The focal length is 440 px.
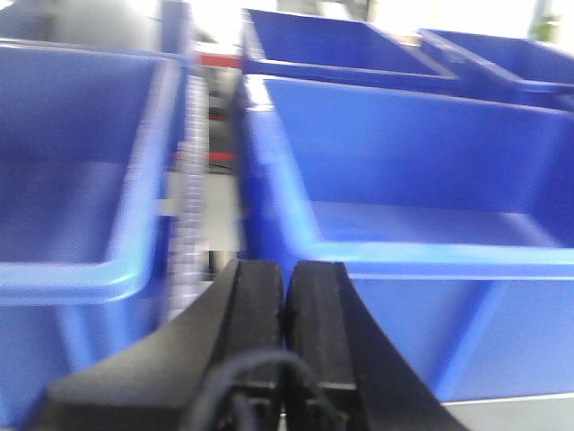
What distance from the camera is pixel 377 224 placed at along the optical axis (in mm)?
602

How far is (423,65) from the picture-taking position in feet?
2.502

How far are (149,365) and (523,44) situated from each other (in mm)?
1189

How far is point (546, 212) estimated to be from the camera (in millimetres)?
640

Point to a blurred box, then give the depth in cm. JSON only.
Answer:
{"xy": [404, 180], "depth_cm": 62.6}

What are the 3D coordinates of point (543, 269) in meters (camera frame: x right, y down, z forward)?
(0.174, 0.048, 0.290)

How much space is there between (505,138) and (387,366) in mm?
642

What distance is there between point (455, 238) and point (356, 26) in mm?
635

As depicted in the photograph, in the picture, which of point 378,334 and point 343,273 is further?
point 343,273

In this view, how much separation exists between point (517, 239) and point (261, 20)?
0.720 m

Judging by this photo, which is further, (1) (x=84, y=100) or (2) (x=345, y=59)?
(2) (x=345, y=59)

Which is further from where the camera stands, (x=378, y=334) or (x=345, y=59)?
(x=345, y=59)

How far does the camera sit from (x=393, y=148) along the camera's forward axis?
61.4 cm

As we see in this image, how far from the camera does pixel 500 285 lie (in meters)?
0.301

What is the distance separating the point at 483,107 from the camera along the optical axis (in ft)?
1.976

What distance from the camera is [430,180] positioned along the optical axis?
2.076 feet

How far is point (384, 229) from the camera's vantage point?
59.1 cm

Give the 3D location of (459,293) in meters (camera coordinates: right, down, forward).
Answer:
(0.125, 0.067, 0.305)
